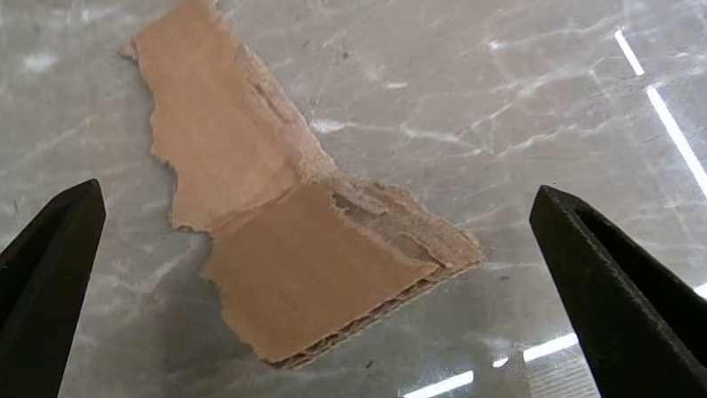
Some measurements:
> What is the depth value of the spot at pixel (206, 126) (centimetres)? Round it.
I'd estimate 17cm.
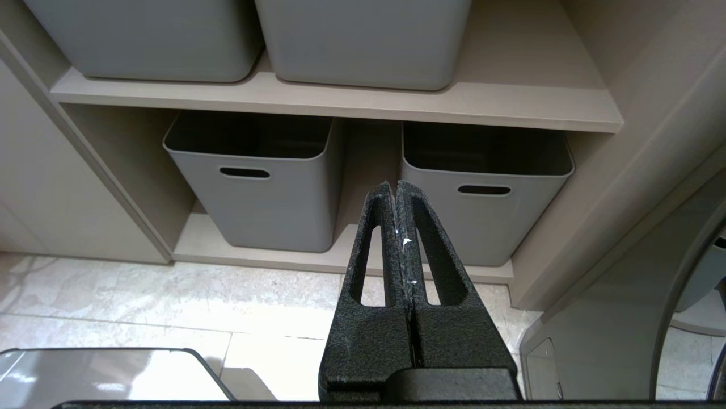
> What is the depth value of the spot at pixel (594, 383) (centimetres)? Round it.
I'd estimate 46cm.
